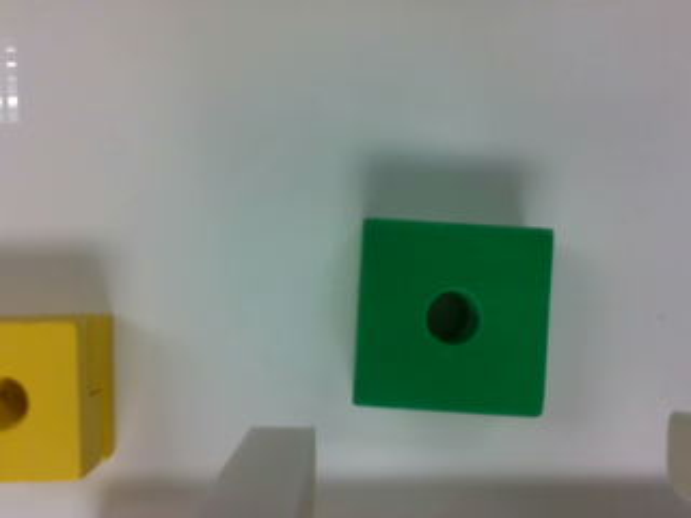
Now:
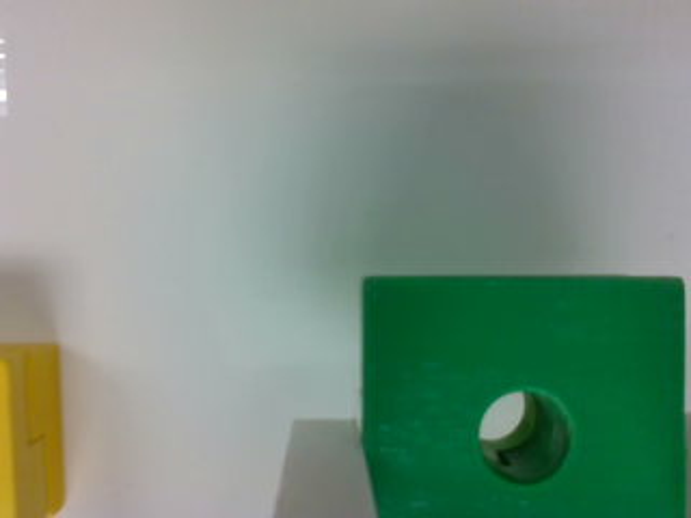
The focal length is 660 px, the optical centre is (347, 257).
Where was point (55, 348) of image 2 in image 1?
[109, 317]
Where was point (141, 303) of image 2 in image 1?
[181, 280]
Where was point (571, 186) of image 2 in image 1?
[541, 183]
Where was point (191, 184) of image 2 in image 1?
[223, 181]
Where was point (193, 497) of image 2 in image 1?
[223, 444]
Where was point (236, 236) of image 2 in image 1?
[260, 224]
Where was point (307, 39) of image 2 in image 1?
[321, 60]
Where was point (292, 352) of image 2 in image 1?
[307, 322]
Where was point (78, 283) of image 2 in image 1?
[129, 263]
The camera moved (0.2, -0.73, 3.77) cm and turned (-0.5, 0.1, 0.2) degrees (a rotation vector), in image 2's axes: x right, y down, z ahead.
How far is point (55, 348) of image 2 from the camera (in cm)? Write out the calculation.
Match in image 1: (109, 317)
Lens distortion: small
Corrected for the turn = (109, 317) rotated by (0.5, -0.1, -0.2) degrees = (108, 312)
Parallax in x = 108 - 55 = 53 px
Pixels from centre = 108 - 347 = -239 px
Depth = (focal length * move right - pixels from centre * move ahead) / parallax = (660 * 0.2 - (-239) * 3.77) / 53 = (132 - (-901.03)) / 53 = 1033.03 / 53 = 19.5 cm
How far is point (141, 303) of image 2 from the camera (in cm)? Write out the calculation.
Match in image 1: (181, 280)
Lens distortion: small
Corrected for the turn = (181, 280) rotated by (0.5, -0.1, -0.2) degrees = (180, 275)
Parallax in x = 180 - 141 = 39 px
Pixels from centre = 180 - 347 = -167 px
Depth = (focal length * move right - pixels from centre * move ahead) / parallax = (660 * 0.2 - (-167) * 3.77) / 39 = (132 - (-629.59)) / 39 = 761.59 / 39 = 19.5 cm
